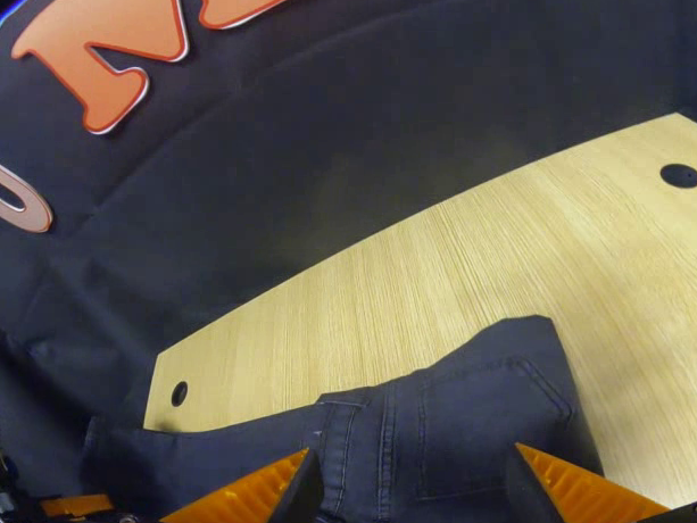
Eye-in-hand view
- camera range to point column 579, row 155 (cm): 39
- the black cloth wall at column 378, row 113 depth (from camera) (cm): 34
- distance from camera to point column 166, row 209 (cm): 41
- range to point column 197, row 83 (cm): 29
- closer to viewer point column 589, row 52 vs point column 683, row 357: point column 683, row 357
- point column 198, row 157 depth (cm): 36
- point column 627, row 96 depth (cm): 32
